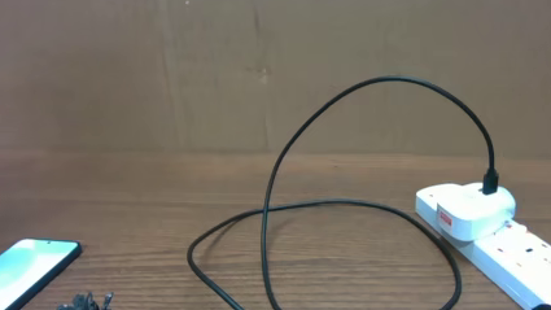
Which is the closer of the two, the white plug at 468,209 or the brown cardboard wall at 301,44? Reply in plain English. Checking the white plug at 468,209 against the brown cardboard wall at 301,44, the one with less depth is the white plug.
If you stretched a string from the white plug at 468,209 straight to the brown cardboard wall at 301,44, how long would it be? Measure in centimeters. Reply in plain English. The real-world distance between the white plug at 468,209 and the brown cardboard wall at 301,44 is approximately 33.4 cm.
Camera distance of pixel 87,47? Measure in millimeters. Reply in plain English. From the viewpoint of this photo, pixel 87,47 is 672 mm away.
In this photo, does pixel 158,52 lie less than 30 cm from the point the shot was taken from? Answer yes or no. no
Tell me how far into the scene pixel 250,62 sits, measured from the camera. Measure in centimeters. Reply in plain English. Pixel 250,62 appears at a camera distance of 61.8 cm.
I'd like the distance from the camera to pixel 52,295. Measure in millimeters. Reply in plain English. From the viewpoint of this photo, pixel 52,295 is 398 mm away.
